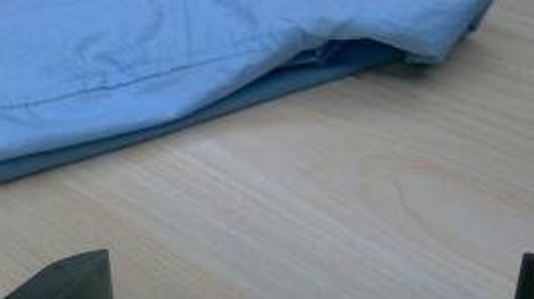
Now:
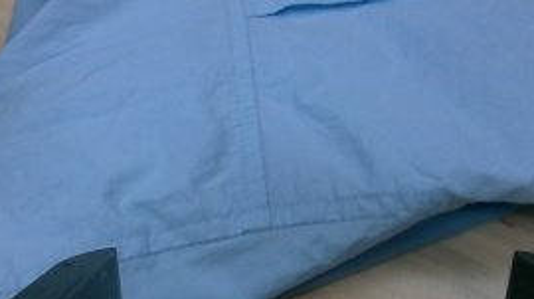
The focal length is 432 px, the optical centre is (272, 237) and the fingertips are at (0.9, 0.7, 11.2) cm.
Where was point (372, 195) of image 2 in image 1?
[255, 37]
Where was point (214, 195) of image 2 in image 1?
[152, 48]
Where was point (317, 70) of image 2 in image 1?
out of view
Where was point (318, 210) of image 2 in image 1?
[221, 52]
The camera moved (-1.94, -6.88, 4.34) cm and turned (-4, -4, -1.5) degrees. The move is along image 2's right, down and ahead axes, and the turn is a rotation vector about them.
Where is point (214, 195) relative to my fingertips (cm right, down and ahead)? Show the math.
Same point in image 1: (152, 48)
Lens distortion: small
With the camera's turn undone = (152, 48) rotated by (4, 4, 1.5) degrees = (186, 12)
Parallax in y = 12 - 195 = -183 px
Pixels from centre = 12 - 237 = -225 px
Depth = (focal length * move down - pixels from centre * move ahead) / parallax = (432 * (-6.88) - (-225) * 4.34) / (-183) = (-2972.16 - (-976.5)) / (-183) = -1995.66 / (-183) = 10.9 cm
Right of the camera = (x - centre x) * depth / focal length = (214 - 272) * 10.9 / 432 = -1.5 cm
Down from the camera = (y - centre y) * depth / focal length = (195 - 237) * 10.9 / 432 = -1.1 cm
From the fingertips = (right, down, depth) - fingertips = (-1.5, -1.1, 10.9) - (0.9, 0.7, 11.2) = (-2.4, -1.8, -0.3) cm
Would closing now pinch that exact spot? maybe
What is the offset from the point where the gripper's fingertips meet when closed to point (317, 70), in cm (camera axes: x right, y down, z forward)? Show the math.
Same point in image 1: out of view, so can't triangulate
Depth by eye ~ 13.7 cm
Right of the camera = (x - centre x) * depth / focal length = (317 - 272) * 13.7 / 432 = 1.4 cm
Down from the camera = (y - centre y) * depth / focal length = (70 - 237) * 13.7 / 432 = -5.3 cm
From the fingertips = (right, down, depth) - fingertips = (1.4, -5.3, 13.7) - (0.9, 0.7, 11.2) = (0.5, -6.0, 2.5) cm
Would closing now pinch that exact spot? no
